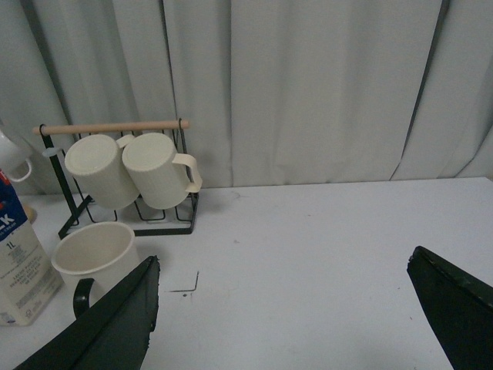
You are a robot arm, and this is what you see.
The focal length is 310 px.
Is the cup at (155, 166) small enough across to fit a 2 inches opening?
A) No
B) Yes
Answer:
A
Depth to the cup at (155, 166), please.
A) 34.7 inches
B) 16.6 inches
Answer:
B
